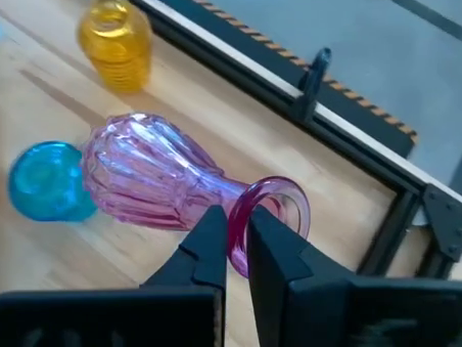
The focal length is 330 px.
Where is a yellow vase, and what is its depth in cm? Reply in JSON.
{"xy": [112, 26], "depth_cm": 30.8}
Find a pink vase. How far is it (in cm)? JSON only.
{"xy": [156, 181], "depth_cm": 14.3}
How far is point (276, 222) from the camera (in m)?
0.090
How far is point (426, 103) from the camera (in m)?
1.393
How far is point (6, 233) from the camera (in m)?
0.342
